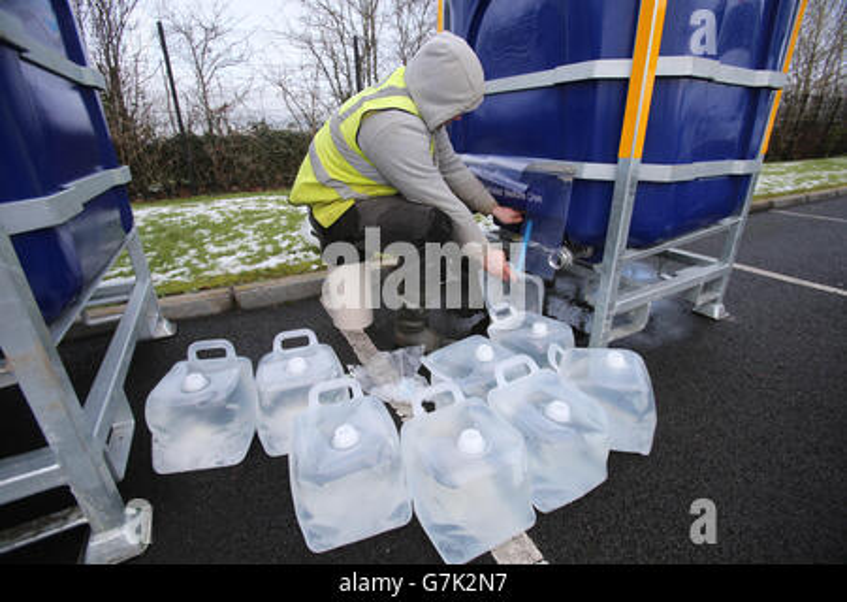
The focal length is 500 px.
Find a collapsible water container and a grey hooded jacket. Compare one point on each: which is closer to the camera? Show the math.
Collapsible water container: pixel (465, 475), depth ≈ 106.8 cm
Grey hooded jacket: pixel (413, 136), depth ≈ 149.0 cm
Compare the depths: 106.8 < 149.0
Answer: collapsible water container
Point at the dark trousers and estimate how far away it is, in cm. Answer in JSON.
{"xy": [390, 228], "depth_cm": 161.6}
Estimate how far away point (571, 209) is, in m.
1.639
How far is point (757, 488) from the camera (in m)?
1.243
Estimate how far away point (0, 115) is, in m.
0.891
